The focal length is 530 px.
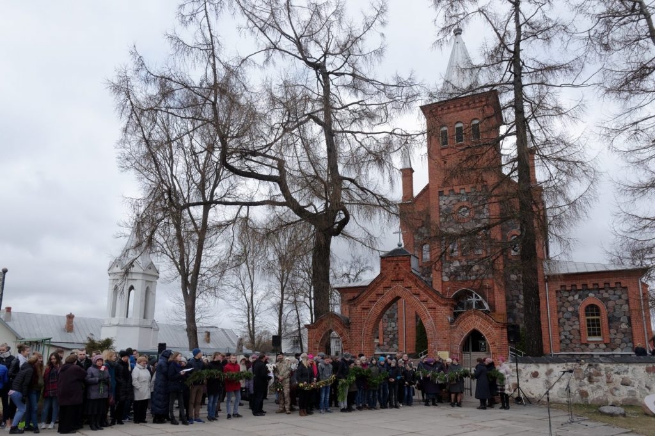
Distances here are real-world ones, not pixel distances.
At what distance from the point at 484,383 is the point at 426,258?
45.2 feet

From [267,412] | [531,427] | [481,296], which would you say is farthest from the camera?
[481,296]

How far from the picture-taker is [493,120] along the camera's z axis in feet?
61.6

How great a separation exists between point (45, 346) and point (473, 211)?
33.6 m

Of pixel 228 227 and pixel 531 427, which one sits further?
pixel 228 227

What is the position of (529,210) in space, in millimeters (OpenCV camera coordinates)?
(6309, -239, 16641)

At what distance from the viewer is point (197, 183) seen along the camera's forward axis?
2022 cm

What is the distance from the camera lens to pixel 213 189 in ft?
64.3

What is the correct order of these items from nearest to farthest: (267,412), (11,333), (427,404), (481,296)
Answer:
(267,412), (427,404), (481,296), (11,333)

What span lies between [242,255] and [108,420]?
842 centimetres

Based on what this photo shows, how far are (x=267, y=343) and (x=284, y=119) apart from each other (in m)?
38.0

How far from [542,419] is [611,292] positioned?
1573 centimetres

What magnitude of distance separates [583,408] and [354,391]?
20.7 feet

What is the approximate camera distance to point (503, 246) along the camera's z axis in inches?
672

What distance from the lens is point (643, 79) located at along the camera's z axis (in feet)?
47.7

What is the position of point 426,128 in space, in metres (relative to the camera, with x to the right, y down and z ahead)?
(3.42, -3.08, 18.38)

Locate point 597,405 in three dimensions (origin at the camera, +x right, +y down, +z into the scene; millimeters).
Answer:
(7572, 5251, 14961)

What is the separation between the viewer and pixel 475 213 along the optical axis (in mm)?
19531

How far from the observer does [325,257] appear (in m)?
18.3

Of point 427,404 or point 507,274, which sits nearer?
point 427,404

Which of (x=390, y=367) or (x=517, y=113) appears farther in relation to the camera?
(x=517, y=113)

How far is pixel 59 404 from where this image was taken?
9.37 meters

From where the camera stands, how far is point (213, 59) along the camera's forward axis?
15977 millimetres
